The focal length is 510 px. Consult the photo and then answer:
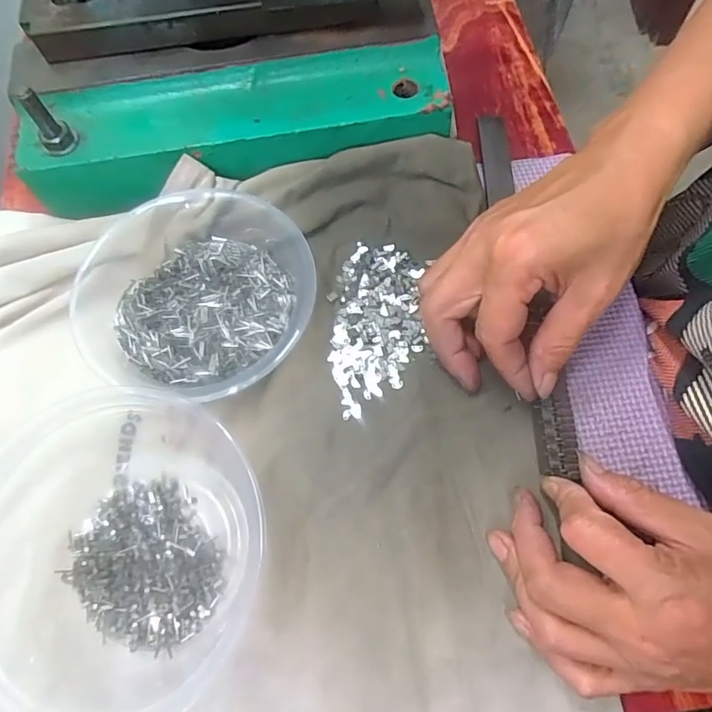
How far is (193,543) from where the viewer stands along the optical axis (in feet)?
0.833

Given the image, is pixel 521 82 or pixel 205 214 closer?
pixel 205 214

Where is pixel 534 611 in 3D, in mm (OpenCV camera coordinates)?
(76, 108, 215)

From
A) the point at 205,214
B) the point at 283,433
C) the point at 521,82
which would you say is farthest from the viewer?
the point at 521,82

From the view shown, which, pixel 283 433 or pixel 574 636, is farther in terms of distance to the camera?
pixel 283 433

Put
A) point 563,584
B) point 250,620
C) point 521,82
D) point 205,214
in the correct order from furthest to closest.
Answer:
point 521,82 > point 205,214 > point 250,620 > point 563,584

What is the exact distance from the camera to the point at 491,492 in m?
0.256

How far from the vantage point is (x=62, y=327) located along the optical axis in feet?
1.006

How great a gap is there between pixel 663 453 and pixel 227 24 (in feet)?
1.114

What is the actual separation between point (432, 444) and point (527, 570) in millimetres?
74

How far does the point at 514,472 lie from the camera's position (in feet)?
0.846

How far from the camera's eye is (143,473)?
0.272 m

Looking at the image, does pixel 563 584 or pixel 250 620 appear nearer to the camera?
pixel 563 584

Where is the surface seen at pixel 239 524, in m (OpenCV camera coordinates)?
(-0.059, 0.085, 0.256)

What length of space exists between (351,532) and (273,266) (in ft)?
0.496

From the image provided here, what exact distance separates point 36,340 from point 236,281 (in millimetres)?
130

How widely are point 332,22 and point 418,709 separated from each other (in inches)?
14.39

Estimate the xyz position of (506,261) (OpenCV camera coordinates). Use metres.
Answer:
(0.065, -0.041, 0.219)

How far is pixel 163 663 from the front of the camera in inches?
9.21

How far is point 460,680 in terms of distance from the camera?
0.744 feet

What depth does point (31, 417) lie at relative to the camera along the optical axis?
291mm

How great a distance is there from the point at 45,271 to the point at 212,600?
215 millimetres

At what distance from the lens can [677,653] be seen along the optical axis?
0.630 ft
